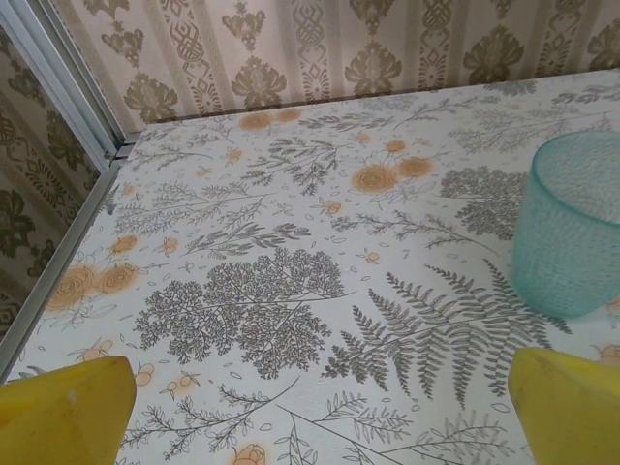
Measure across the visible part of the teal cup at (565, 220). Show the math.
True size ≈ 11.0 cm
Endpoints: (565, 134), (565, 317)
Size in the image = 317 - 134 = 183 px
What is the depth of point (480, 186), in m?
0.33
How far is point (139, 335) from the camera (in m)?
0.27
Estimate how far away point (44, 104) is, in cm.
42.3
